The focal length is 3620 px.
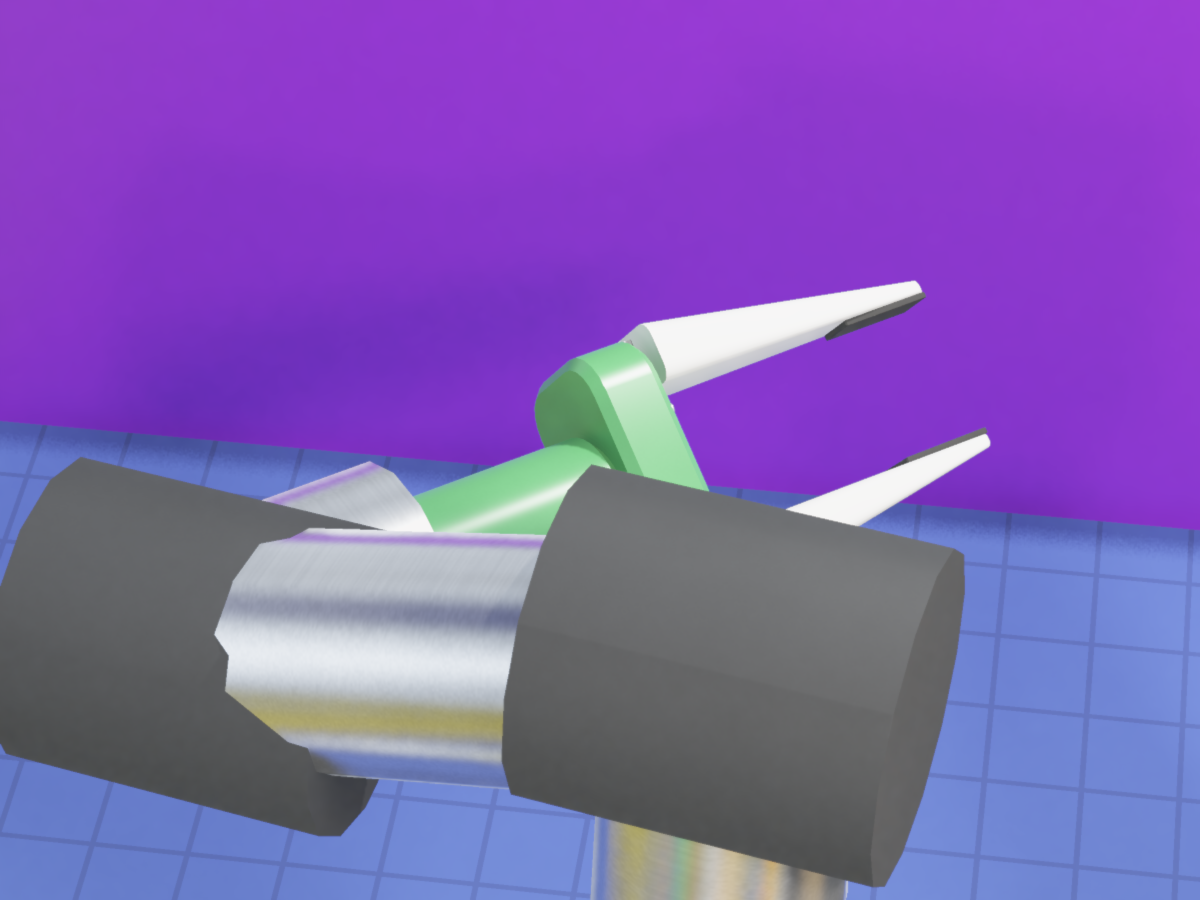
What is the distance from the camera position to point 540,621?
0.989 metres

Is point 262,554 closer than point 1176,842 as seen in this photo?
Yes

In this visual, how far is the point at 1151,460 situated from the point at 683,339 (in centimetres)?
42.9

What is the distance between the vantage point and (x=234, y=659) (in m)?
1.085

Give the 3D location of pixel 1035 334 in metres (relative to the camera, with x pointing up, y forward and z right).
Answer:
(0.049, 1.533, 0.185)

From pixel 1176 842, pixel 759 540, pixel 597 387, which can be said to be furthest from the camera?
pixel 1176 842

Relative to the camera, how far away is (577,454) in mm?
1184

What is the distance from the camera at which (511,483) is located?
1.172 m

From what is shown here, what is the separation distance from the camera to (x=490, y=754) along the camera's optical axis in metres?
1.040

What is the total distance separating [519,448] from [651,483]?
0.610 m

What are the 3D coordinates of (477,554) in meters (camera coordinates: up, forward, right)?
(-0.030, 1.054, -0.036)

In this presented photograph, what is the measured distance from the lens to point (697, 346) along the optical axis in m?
1.208

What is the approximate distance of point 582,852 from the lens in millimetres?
1487

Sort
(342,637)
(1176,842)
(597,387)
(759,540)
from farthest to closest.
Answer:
(1176,842), (597,387), (342,637), (759,540)

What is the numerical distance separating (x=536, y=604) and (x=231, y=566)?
0.469 feet

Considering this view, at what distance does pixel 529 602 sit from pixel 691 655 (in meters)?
0.048

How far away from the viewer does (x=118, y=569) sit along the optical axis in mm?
1101

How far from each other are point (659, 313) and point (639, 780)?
0.582 metres

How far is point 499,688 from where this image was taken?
102.8 cm

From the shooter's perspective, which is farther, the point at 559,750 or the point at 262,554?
the point at 262,554

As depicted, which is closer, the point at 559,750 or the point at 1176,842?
the point at 559,750

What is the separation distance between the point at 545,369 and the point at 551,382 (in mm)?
383

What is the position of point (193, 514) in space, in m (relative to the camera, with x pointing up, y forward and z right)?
(-0.020, 1.113, -0.125)
